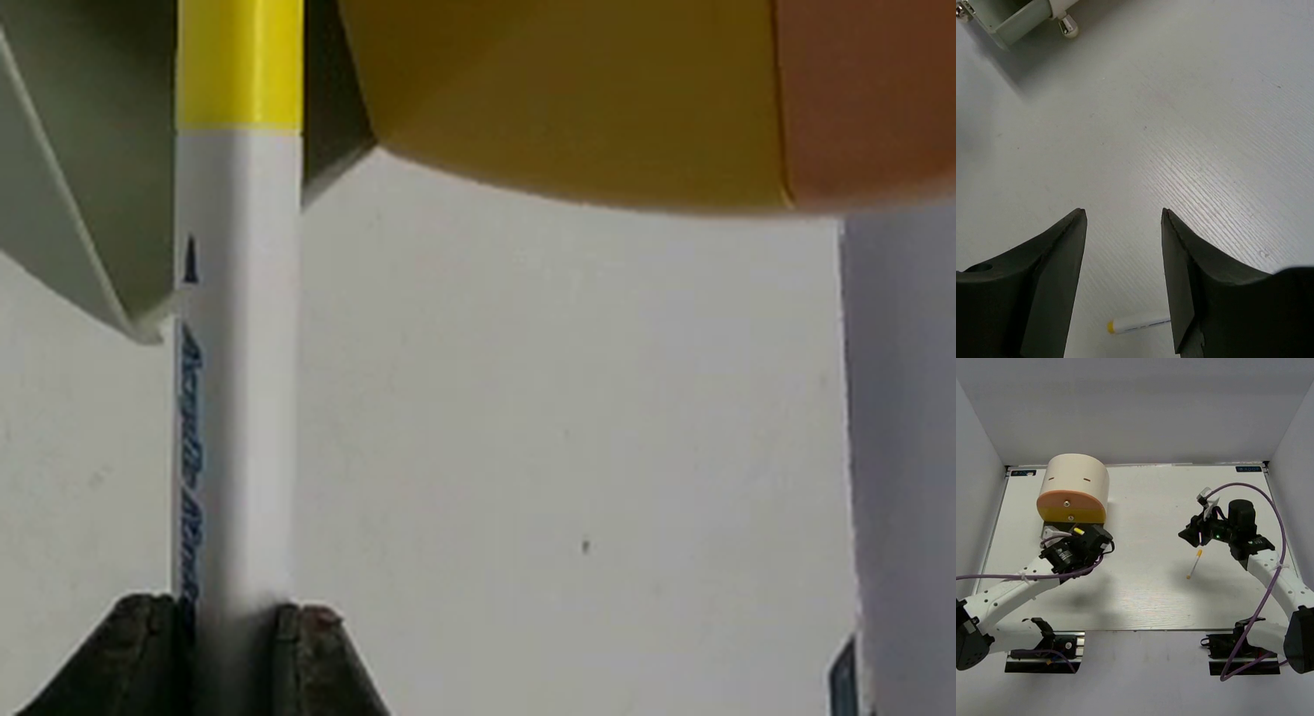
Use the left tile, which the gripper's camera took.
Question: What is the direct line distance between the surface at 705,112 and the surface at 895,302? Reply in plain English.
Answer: Best guess: 21.6 in.

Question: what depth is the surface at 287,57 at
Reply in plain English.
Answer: Estimated at 5.4 in.

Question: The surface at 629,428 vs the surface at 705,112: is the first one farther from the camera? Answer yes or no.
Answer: yes

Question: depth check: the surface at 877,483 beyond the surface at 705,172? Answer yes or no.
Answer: yes

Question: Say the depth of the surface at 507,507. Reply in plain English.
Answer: 19.7 in from the camera.

